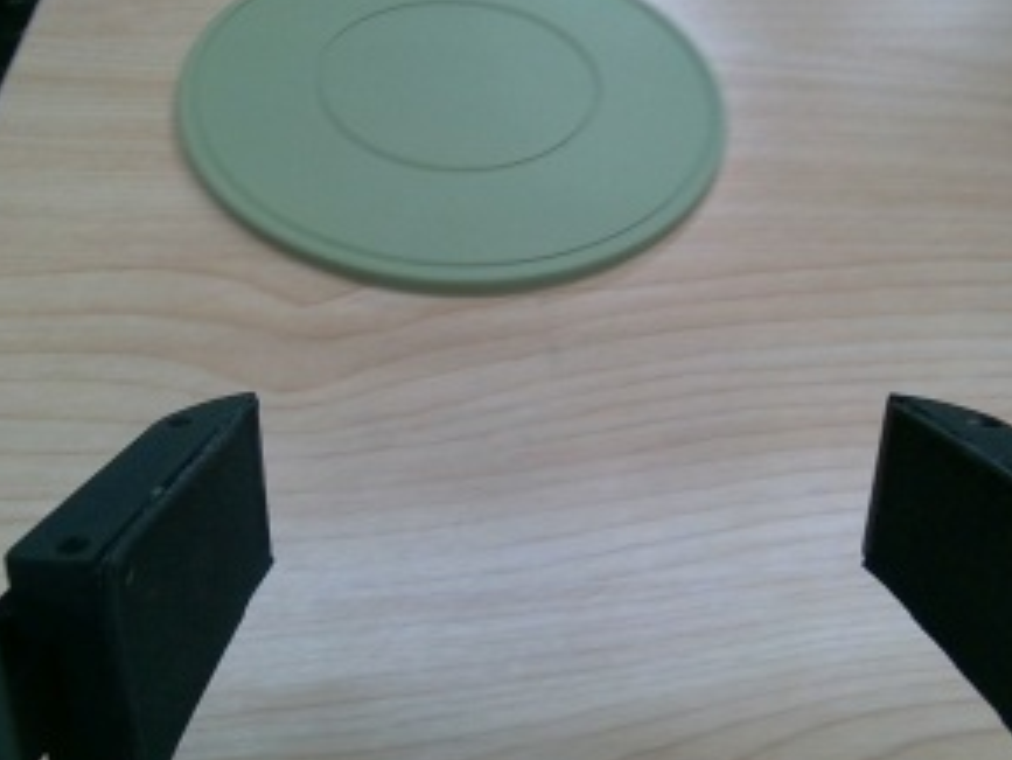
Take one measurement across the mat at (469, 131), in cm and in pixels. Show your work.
Real span ~ 15.1 cm
Edge pixels: (180, 131), (723, 131)
Span in pixels = 723 - 180 = 543 px
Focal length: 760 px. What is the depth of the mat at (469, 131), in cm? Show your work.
Distance = focal length * real span / span in pixels = 760 * 15.1 / 543 = 21.1 cm
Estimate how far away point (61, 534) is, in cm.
6.6
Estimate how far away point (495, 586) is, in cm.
14.5
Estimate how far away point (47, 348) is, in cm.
16.8
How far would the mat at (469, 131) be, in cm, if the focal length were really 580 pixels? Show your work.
Distance = focal length * real span / span in pixels = 580 * 15.1 / 543 = 16.1 cm
